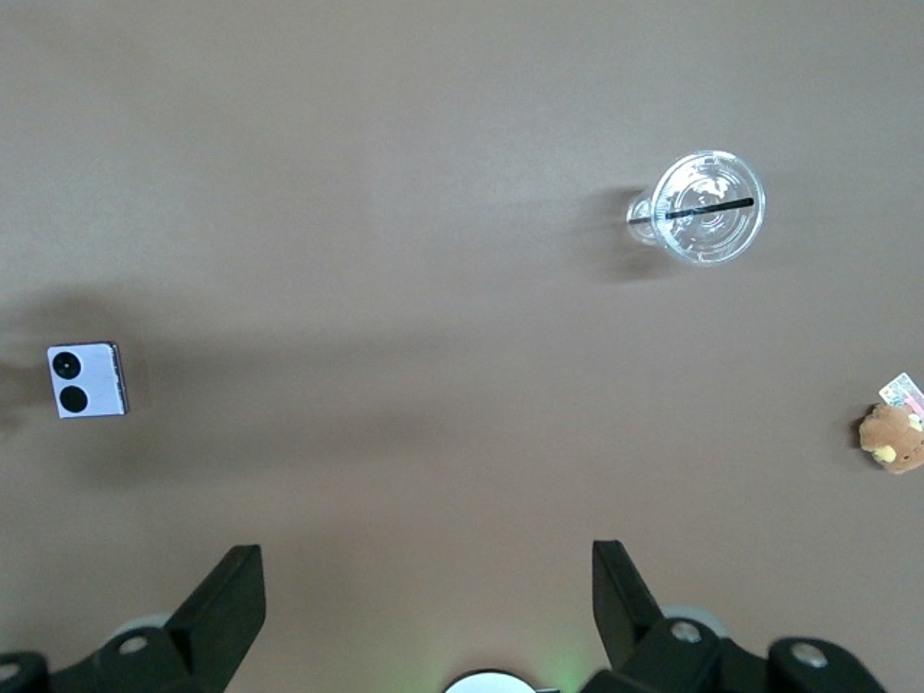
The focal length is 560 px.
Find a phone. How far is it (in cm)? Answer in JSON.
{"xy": [90, 380], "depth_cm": 63.1}
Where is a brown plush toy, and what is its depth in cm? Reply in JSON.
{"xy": [892, 436], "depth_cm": 62.6}
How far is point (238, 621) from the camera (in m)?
0.133
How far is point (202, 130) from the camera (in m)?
0.599
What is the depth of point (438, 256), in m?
0.622
